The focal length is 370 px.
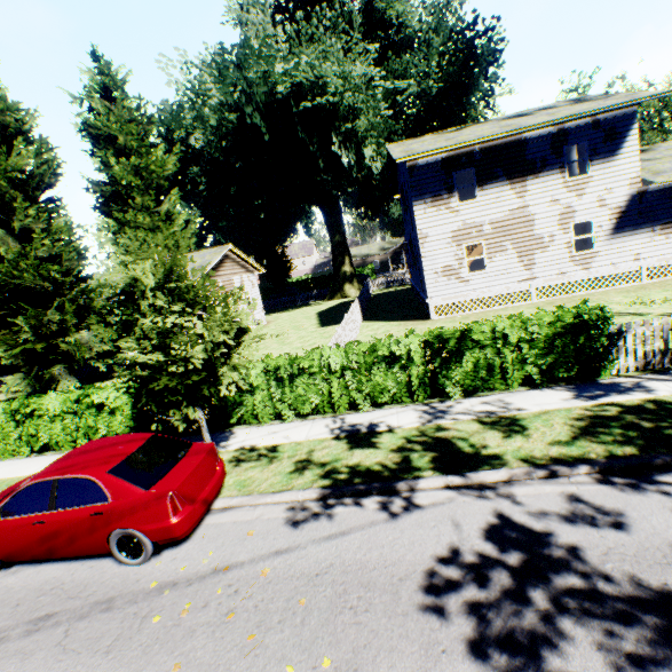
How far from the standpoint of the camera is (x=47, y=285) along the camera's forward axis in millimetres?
18825

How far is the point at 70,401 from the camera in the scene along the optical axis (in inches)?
433

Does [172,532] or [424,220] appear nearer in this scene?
[172,532]

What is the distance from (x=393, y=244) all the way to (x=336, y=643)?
227 feet

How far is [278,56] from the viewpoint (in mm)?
26619

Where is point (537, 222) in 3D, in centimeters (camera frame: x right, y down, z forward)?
(979, -552, 1762)

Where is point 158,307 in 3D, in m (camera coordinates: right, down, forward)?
(-3.42, -0.56, 7.06)

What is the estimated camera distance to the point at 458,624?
409 centimetres

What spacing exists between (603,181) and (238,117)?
26.2 meters

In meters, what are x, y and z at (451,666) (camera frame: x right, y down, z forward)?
(1.15, 3.27, 3.71)

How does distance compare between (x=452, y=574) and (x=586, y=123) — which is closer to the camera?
(x=452, y=574)

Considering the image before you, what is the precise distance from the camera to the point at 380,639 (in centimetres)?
411

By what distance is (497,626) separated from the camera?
13.1 feet

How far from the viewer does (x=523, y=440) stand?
7003mm

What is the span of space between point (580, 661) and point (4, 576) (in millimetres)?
8635

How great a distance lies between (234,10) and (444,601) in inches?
1617

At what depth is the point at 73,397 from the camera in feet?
35.4

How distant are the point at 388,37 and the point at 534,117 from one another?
20.6m

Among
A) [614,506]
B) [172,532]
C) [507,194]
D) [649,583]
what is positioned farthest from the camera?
[507,194]

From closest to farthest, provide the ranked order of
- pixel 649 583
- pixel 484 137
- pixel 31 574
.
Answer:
pixel 649 583 < pixel 31 574 < pixel 484 137

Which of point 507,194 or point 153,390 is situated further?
point 507,194

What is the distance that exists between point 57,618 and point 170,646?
209 centimetres

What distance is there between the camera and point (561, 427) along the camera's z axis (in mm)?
7148
